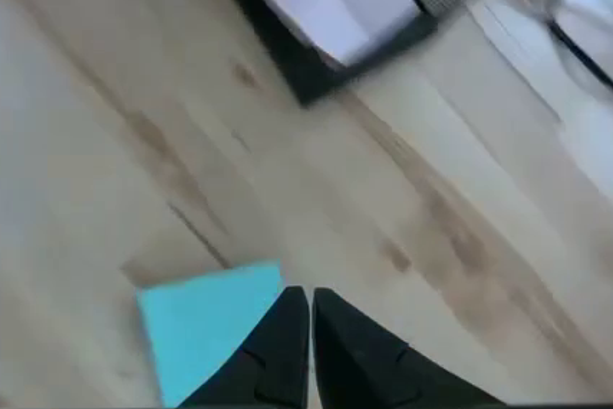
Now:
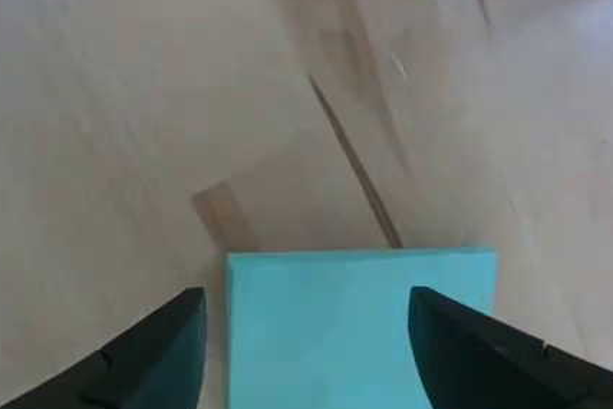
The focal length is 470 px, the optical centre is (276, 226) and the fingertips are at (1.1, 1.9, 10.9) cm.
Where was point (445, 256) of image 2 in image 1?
[251, 270]
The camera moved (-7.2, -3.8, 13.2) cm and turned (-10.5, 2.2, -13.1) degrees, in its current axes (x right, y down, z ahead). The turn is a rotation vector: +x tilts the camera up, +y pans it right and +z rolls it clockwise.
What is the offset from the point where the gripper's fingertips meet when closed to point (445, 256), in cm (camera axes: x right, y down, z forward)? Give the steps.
In image 1: (251, 270)
Lens distortion: small
Without the rotation = (251, 270) rotated by (10.5, -2.2, 13.1) degrees = (233, 175)
Disparity in x = 233 − 445 = -212 px
Pixels from centre = 233 − 276 = -43 px
Depth = (focal length × move right − pixels from centre × move ahead) / disparity = (470 × (-7.2) − (-43) × 13.2) / (-212) = (-3384 − (-567.6)) / (-212) = -2816.4 / (-212) = 13.3 cm
Right of the camera = (x − centre x) × depth / focal length = (445 − 276) × 13.3 / 470 = 4.8 cm
Down from the camera = (y − centre y) × depth / focal length = (256 − 226) × 13.3 / 470 = 0.8 cm
From the fingertips = (right, down, depth) − fingertips = (4.8, 0.8, 13.3) − (1.1, 1.9, 10.9) = (3.7, -1.1, 2.4) cm
Would closing now pinch that exact spot? no
